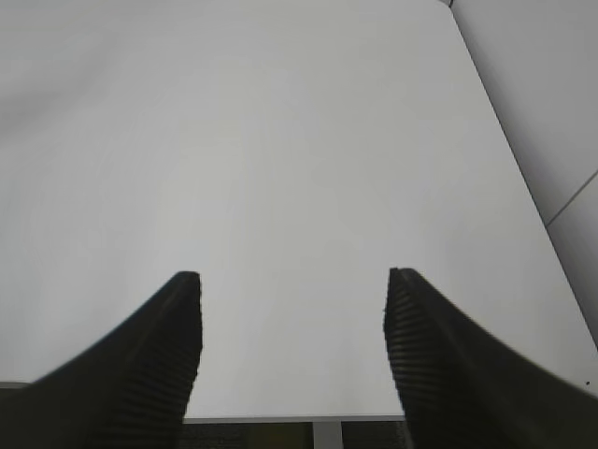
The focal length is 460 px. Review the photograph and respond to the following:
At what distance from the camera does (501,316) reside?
1.300 ft

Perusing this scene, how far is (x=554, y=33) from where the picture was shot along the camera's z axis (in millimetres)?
476

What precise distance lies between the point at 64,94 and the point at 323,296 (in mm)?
329

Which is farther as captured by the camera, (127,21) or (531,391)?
(127,21)

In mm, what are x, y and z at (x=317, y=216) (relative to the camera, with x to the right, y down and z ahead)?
(15, 8, 433)

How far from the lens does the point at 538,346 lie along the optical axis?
38.6cm

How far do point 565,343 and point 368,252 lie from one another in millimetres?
181

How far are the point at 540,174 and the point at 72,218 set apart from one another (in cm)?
46.4

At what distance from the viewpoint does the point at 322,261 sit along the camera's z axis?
0.41 m

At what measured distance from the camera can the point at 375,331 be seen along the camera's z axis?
14.78 inches

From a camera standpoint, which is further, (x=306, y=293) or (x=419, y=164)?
(x=419, y=164)

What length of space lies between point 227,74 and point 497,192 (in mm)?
324

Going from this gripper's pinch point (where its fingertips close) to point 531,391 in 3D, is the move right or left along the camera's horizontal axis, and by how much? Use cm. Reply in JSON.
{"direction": "right", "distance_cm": 3.5}

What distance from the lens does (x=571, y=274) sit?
0.45 m

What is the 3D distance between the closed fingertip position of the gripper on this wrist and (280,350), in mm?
248

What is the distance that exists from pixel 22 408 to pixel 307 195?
38.6 cm

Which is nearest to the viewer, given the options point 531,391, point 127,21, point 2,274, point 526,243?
point 531,391

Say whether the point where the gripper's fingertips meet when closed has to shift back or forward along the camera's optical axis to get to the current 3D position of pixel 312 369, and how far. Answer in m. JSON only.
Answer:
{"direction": "forward", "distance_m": 0.228}

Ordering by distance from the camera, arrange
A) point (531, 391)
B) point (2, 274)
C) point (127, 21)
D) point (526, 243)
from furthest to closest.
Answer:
point (127, 21) → point (526, 243) → point (2, 274) → point (531, 391)

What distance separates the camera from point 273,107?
0.51m

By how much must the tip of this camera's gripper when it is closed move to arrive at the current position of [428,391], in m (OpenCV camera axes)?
(0.026, 0.011, -0.030)

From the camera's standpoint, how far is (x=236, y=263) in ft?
1.28

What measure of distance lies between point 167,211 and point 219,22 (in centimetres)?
29.1

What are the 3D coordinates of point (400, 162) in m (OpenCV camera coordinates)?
(0.106, -0.049, 0.491)

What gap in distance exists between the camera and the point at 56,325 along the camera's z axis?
33.7 centimetres

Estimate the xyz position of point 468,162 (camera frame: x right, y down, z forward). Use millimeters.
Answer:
(184, -50, 506)
